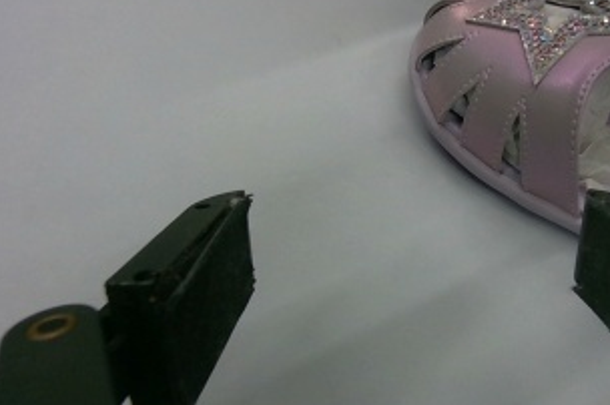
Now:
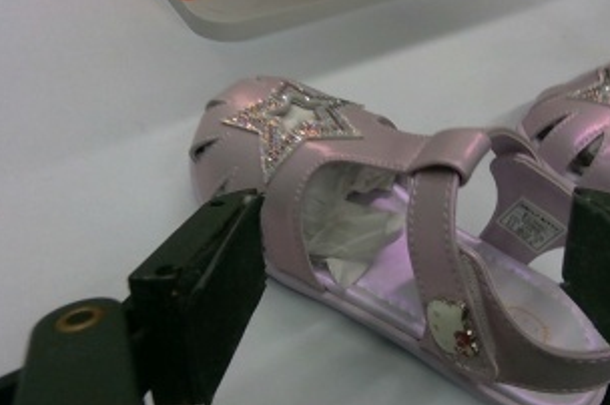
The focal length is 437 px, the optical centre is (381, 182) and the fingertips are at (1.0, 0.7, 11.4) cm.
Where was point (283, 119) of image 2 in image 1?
[545, 15]
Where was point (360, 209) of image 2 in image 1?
[607, 129]
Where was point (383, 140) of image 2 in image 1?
out of view
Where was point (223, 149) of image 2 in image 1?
[470, 50]
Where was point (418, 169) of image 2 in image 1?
out of view
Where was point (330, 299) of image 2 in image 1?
[579, 227]
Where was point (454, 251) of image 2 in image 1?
out of view
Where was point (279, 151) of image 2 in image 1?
[549, 49]
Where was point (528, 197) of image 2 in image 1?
out of view
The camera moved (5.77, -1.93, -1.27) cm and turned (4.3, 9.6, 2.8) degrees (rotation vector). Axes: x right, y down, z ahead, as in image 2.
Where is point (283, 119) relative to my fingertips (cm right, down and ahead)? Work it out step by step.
Same point in image 1: (545, 15)
Lens distortion: small
With the camera's turn undone = (545, 15) rotated by (-4.3, -9.6, -2.8) degrees = (456, 53)
Parallax in x = 456 - 283 = 173 px
Pixels from centre = 456 - 381 = 75 px
Depth = (focal length × move right - pixels from centre × move ahead) / parallax = (437 × 5.77 - 75 × (-1.27)) / 173 = (2521.49 - (-95.25)) / 173 = 2616.74 / 173 = 15.1 cm
Right of the camera = (x - centre x) × depth / focal length = (283 - 381) × 15.1 / 437 = -3.4 cm
Down from the camera = (y - centre y) × depth / focal length = (119 - 182) × 15.1 / 437 = -2.2 cm
From the fingertips = (right, down, depth) - fingertips = (-3.4, -2.2, 15.1) - (1.0, 0.7, 11.4) = (-4.4, -2.9, 3.7) cm
Is that point where the fingertips would close? no
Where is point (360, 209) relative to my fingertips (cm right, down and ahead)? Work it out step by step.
Same point in image 1: (607, 129)
Lens distortion: small
With the camera's turn undone = (607, 129) rotated by (-4.3, -9.6, -2.8) degrees = (518, 156)
Parallax in x = 518 - 360 = 158 px
Pixels from centre = 518 - 381 = 137 px
Depth = (focal length × move right - pixels from centre × move ahead) / parallax = (437 × 5.77 - 137 × (-1.27)) / 158 = (2521.49 - (-173.99)) / 158 = 2695.48 / 158 = 17.1 cm
Right of the camera = (x - centre x) × depth / focal length = (360 - 381) × 17.1 / 437 = -0.8 cm
Down from the camera = (y - centre y) × depth / focal length = (209 - 182) × 17.1 / 437 = 1.1 cm
From the fingertips = (right, down, depth) - fingertips = (-0.8, 1.1, 17.1) - (1.0, 0.7, 11.4) = (-1.8, 0.4, 5.7) cm
Is that point where the fingertips would close? no
